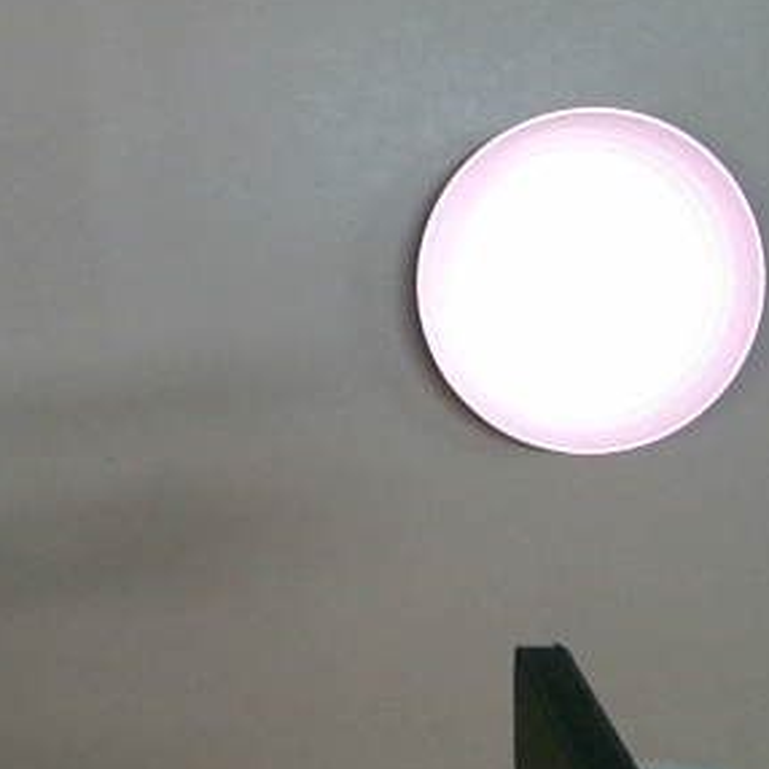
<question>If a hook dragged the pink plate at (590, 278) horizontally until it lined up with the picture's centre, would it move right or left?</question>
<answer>left</answer>
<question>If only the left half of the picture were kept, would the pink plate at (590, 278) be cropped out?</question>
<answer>yes</answer>
